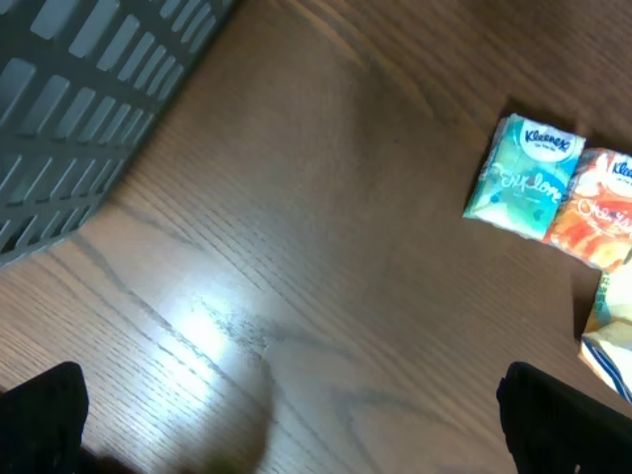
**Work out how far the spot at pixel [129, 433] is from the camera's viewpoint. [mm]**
The camera is 339 millimeters from the spot at pixel [129, 433].

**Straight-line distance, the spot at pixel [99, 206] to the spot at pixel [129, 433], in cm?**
It comes to 18.7 centimeters.

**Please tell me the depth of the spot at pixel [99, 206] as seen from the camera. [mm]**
The spot at pixel [99, 206] sits about 315 millimeters away.

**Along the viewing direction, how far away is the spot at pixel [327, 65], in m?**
0.311 meters, roughly.

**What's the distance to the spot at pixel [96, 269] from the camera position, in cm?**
The camera is 32.3 centimeters from the spot at pixel [96, 269].

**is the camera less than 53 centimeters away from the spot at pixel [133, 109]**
yes

